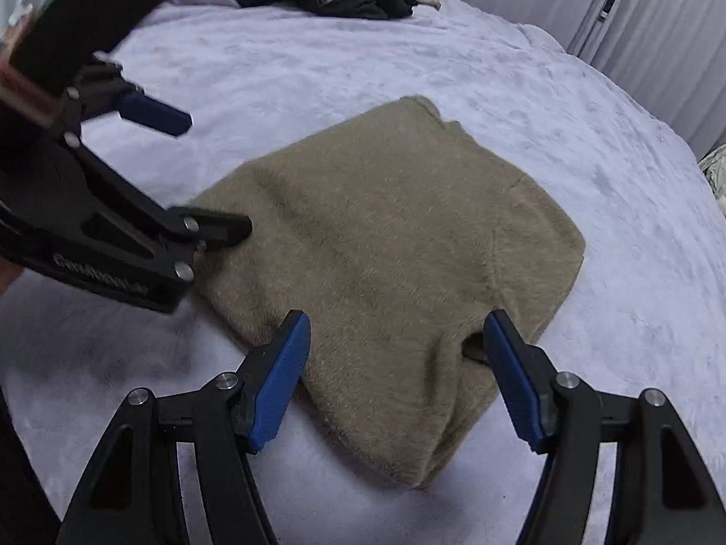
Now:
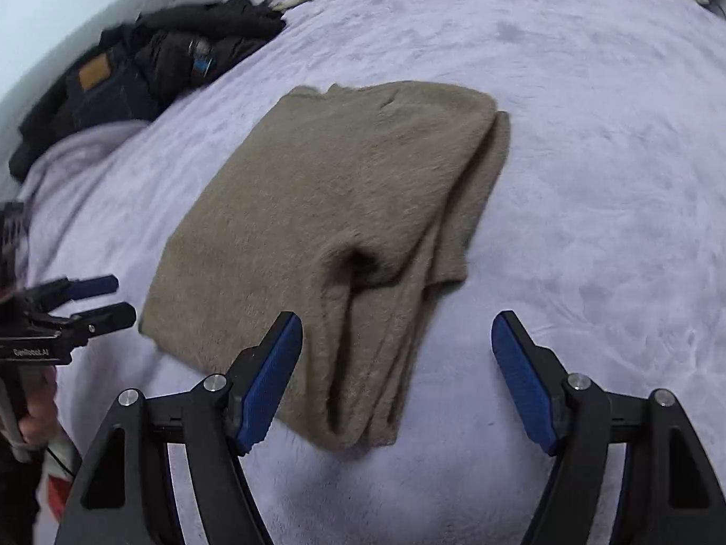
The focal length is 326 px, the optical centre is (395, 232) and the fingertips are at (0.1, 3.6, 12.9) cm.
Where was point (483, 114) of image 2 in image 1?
[578, 254]
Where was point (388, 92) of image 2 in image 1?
[512, 175]
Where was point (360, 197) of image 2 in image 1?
[496, 280]
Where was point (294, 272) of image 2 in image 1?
[408, 307]
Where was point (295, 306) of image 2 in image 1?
[404, 343]
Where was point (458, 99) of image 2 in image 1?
[563, 226]
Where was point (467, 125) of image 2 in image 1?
[571, 262]
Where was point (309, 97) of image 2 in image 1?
[433, 117]
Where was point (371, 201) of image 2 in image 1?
[506, 291]
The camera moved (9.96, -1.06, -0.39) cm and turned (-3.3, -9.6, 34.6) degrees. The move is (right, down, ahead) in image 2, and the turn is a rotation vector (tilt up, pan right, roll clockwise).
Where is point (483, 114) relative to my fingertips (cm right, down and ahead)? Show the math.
Match in image 1: (578, 254)
Lens distortion: too large to triangulate
Depth by eye ≈ 21.4 cm
Right of the camera ≈ 6.3 cm
Down from the camera ≈ -8.4 cm
Offset = (right, down, depth) - fingertips = (6.3, -8.4, 21.4) - (0.1, 3.6, 12.9) = (6.2, -12.0, 8.5) cm
Between the fingers? no
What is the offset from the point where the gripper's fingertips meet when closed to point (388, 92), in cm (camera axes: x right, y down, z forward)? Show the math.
Match in image 1: (512, 175)
Lens distortion: small
Corrected for the turn = (512, 175) rotated by (3.3, 9.6, -34.6) degrees = (512, 74)
Parallax in x = 512 - 388 = 124 px
Pixels from centre = 512 - 395 = 117 px
Depth = (focal length · move right - pixels from centre · move ahead) / parallax = (326 · 9.96 - 117 · (-0.39)) / 124 = (3246.96 - (-45.63)) / 124 = 3292.59 / 124 = 26.6 cm
Right of the camera ≈ -0.6 cm
Down from the camera ≈ -12.3 cm
Offset = (right, down, depth) - fingertips = (-0.6, -12.3, 26.6) - (0.1, 3.6, 12.9) = (-0.7, -15.9, 13.7) cm
Between the fingers? no
